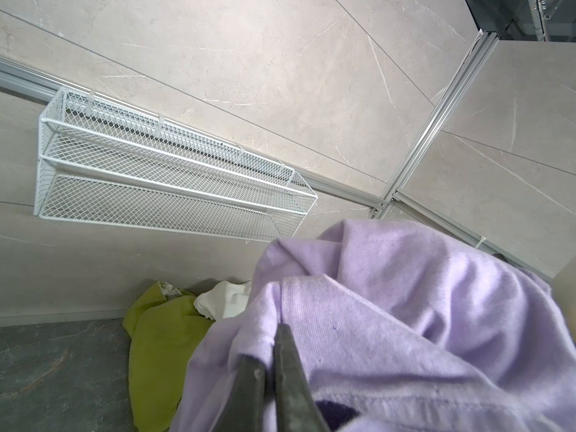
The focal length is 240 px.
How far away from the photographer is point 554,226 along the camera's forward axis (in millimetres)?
569

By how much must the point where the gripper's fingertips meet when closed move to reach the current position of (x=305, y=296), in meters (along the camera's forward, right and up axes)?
(0.011, 0.015, 0.015)

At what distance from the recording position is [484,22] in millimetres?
648

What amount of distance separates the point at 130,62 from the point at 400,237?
441 mm

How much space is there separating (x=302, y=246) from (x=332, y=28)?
0.487 m

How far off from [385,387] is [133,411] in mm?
475

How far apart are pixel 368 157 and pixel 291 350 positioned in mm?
702

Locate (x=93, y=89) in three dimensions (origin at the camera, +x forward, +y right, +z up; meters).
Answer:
(0.342, -0.297, 0.181)

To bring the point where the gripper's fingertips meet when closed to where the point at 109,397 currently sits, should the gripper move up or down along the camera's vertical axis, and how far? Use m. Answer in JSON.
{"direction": "down", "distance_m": 0.248}

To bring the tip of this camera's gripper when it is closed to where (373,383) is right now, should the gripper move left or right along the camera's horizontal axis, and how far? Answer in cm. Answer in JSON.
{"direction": "right", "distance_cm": 4.3}

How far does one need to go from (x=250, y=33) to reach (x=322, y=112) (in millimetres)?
222

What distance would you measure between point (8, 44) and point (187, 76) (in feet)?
0.736

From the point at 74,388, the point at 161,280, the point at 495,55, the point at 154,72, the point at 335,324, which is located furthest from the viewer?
the point at 495,55

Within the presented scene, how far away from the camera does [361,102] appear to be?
0.602 m

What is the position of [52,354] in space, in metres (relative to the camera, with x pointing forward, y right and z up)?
(0.417, -0.427, -0.234)

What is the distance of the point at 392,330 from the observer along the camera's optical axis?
0.108 metres

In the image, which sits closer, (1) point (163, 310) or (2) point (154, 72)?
(2) point (154, 72)

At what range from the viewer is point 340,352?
10.6cm

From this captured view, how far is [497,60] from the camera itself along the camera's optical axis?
2.217 feet

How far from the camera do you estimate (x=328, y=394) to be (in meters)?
0.103

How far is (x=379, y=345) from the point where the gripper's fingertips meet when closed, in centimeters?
4.7

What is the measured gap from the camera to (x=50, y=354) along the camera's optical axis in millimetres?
417

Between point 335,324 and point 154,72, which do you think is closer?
point 335,324

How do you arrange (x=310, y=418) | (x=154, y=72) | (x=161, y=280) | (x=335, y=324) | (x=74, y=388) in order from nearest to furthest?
(x=310, y=418) → (x=335, y=324) → (x=154, y=72) → (x=74, y=388) → (x=161, y=280)

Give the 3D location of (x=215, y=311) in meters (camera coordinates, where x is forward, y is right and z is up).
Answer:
(0.540, -0.165, -0.199)

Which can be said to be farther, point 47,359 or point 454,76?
point 454,76

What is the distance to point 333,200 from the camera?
73.5 cm
